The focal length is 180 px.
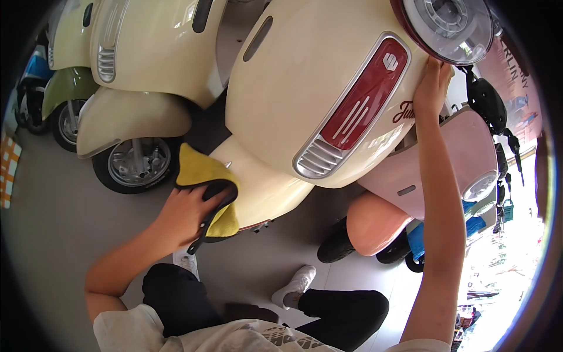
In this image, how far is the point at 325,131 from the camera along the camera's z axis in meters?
0.247

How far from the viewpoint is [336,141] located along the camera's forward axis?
25.4 cm

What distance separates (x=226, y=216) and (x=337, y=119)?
0.820ft

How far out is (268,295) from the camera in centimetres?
74.0

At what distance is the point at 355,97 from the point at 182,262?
2.555 feet

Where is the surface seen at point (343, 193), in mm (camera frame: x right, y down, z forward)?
(375, 85, 926)

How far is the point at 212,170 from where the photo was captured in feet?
1.066

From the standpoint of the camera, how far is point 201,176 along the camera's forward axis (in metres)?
0.317

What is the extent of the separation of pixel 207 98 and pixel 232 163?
29.0 cm

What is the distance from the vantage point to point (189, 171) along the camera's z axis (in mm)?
334

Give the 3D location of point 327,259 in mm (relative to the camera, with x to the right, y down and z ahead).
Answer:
(234, 353, 705)

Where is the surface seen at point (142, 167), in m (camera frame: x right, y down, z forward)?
(-0.442, -0.036, 0.489)

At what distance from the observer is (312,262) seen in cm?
85.8

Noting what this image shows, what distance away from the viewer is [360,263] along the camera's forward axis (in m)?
0.947

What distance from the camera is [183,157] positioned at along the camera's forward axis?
36.7cm
